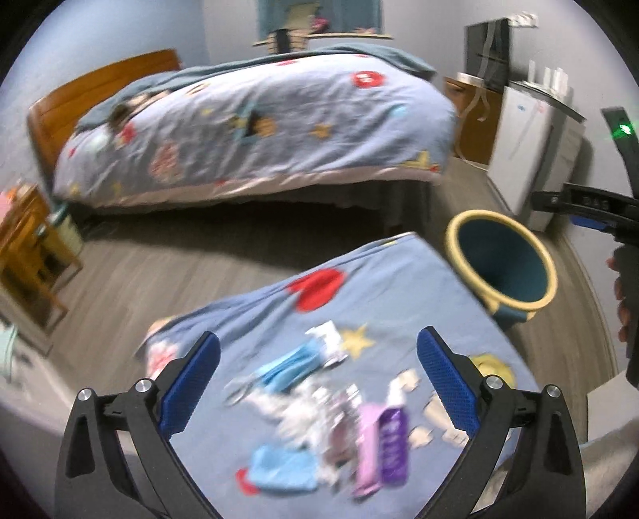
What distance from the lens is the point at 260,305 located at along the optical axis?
0.35 m

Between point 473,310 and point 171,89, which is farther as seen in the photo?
point 171,89

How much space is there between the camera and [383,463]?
18.9 centimetres

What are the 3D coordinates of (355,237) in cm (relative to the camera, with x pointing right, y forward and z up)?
(11.7, 79.6, 8.5)

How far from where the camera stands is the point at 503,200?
887 millimetres

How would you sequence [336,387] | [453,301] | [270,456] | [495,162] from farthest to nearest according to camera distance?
[495,162], [453,301], [336,387], [270,456]

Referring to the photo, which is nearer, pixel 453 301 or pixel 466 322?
pixel 466 322

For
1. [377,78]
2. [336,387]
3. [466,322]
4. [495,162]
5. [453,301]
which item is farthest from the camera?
[495,162]

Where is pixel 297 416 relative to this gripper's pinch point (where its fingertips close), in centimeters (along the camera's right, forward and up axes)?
(-2.4, 9.8, -13.1)

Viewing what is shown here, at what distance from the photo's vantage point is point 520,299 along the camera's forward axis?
0.43 m

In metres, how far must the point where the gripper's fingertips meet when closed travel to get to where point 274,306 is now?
0.23

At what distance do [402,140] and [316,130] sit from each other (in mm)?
205

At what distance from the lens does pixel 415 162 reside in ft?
1.36

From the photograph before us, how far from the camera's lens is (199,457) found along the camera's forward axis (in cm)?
20.5

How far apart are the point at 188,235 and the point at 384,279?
2.563 ft

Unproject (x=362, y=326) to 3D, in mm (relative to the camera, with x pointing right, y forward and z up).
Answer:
(59, 333, -88)

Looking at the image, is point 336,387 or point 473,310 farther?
point 473,310

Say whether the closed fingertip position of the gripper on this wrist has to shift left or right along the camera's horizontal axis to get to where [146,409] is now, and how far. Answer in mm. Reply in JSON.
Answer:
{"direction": "left", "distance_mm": 51}

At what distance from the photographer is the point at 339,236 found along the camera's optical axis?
79.9cm

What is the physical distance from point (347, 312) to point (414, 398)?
6.11 inches

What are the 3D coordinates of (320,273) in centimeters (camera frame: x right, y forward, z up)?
(0.1, 38.3, -1.5)

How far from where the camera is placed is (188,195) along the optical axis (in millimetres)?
695

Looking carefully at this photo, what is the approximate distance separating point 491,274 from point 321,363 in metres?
0.51

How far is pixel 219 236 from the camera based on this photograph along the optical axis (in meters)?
0.84

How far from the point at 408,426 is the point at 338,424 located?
9.1cm

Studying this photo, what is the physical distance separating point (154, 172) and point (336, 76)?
65.6cm

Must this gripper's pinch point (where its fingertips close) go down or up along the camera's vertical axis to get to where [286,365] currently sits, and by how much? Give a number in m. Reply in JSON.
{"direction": "down", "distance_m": 0.084}
